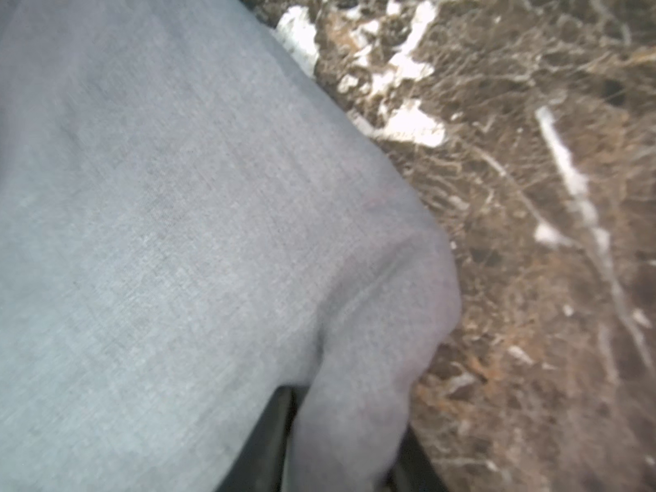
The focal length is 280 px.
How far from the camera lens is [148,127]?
101 mm

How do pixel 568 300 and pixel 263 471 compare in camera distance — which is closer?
pixel 263 471

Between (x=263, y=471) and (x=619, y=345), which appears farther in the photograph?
(x=619, y=345)

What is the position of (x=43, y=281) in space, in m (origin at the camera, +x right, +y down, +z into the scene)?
(-0.102, 0.012, 0.098)

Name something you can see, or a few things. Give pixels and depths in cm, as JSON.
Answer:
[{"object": "pillowcase", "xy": [150, 213], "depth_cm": 9.8}]

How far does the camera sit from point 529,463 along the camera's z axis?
3.54 inches

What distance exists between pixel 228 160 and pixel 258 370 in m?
0.071

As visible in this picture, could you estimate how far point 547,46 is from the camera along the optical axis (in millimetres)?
101

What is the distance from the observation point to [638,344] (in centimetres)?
8.8

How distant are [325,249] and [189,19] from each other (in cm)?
9.9

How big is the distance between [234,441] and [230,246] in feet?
0.204

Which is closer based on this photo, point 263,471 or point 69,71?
point 263,471

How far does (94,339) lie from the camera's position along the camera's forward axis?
0.312 ft

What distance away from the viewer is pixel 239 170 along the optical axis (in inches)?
3.95

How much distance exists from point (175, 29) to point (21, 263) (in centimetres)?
9.9

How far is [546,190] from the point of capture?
97 millimetres

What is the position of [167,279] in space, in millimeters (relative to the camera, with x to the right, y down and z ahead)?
(-56, 11, 96)

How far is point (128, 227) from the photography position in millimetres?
98
